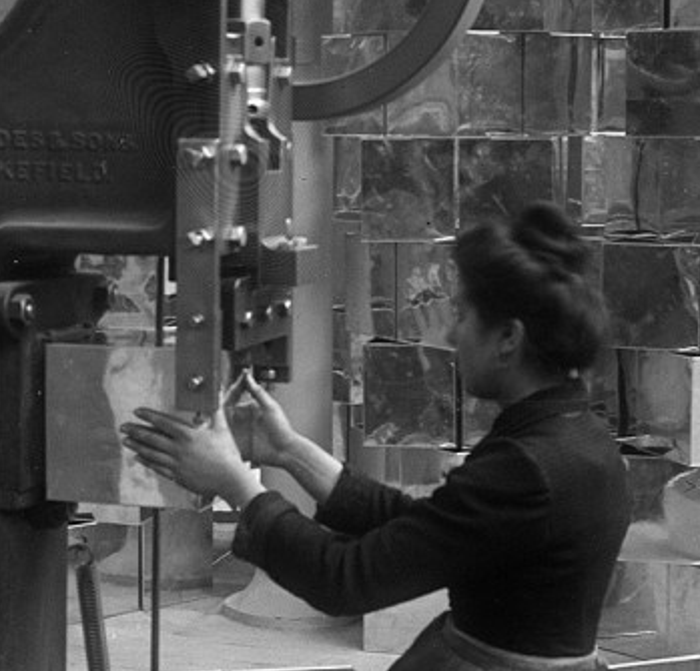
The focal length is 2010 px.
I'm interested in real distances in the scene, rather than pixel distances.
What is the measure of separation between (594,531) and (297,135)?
280 centimetres

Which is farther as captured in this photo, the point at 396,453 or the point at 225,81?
the point at 396,453

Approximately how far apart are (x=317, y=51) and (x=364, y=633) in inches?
57.3

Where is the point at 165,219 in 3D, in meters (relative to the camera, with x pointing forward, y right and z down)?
(2.32, -0.21, -0.13)

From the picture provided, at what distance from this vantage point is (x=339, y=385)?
18.0 ft

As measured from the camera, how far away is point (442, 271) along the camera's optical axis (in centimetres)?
477

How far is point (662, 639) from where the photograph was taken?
481 cm

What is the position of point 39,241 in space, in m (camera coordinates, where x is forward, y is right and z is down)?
(2.39, -0.37, -0.11)

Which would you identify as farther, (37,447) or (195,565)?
(195,565)

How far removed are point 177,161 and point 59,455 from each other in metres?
0.43

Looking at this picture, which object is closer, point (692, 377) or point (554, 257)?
point (554, 257)

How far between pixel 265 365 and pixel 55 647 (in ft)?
1.75

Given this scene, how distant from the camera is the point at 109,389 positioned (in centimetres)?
235

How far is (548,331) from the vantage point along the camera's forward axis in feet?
8.22

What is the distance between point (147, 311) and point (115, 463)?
8.93ft

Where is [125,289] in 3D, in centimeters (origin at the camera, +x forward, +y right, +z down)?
(511, -57, -12)

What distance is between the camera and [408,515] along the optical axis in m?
2.43

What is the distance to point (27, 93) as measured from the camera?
2.39m

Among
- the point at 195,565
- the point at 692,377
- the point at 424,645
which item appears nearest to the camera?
the point at 424,645

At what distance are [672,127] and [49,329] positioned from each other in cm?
246

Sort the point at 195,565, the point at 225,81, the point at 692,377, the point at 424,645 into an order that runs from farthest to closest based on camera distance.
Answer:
the point at 195,565
the point at 692,377
the point at 424,645
the point at 225,81

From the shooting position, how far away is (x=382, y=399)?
15.9ft

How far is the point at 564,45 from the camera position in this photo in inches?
188
